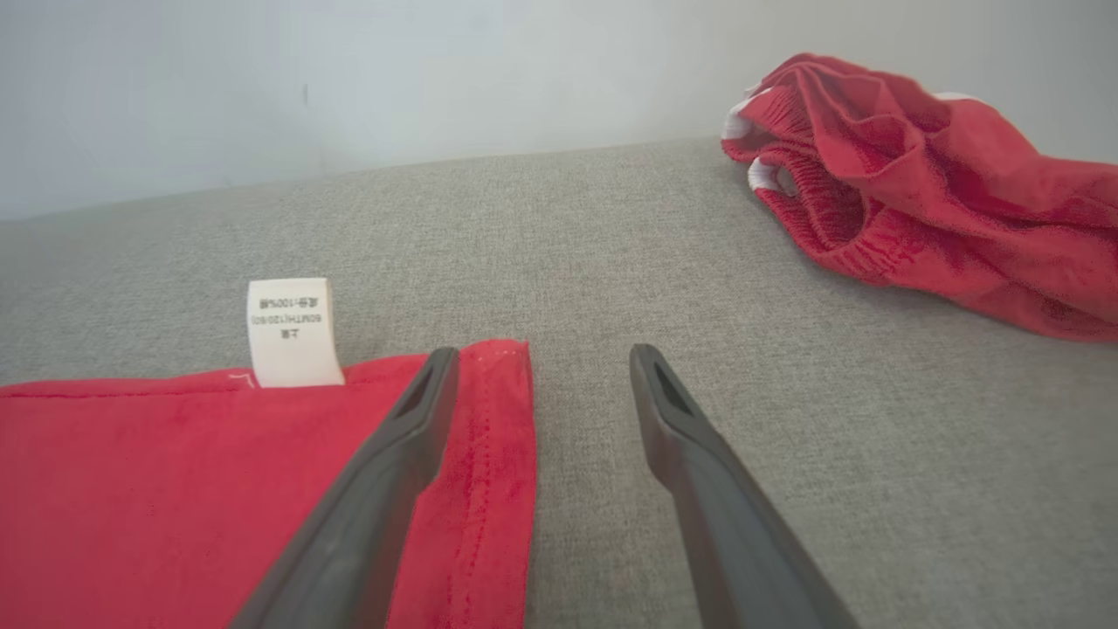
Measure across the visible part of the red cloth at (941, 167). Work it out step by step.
True size ~ 6.0 cm
Opposite edges: (906, 286), (962, 97)
Apparent size = sqrt((962 - 906)**2 + (286 - 97)**2) = 197 px
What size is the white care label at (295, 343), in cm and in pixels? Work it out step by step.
True size ~ 3.3 cm
Opposite edges: (289, 278), (299, 386)
Apparent size = sqrt((299 - 289)**2 + (386 - 278)**2) = 108 px
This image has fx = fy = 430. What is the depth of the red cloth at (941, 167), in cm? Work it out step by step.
Distance = focal length * true size / apparent size = 430 * 6.0 / 197 = 13.1 cm
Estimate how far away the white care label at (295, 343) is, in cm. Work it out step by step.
Distance = focal length * true size / apparent size = 430 * 3.3 / 108 = 13.1 cm
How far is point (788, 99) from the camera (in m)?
0.187
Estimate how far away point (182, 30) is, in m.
0.319
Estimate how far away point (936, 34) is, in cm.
35.7
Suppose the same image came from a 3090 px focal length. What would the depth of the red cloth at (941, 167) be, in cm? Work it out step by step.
Distance = focal length * true size / apparent size = 3090 * 6.0 / 197 = 94.1 cm
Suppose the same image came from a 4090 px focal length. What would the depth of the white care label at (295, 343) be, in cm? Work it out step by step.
Distance = focal length * true size / apparent size = 4090 * 3.3 / 108 = 125.0 cm
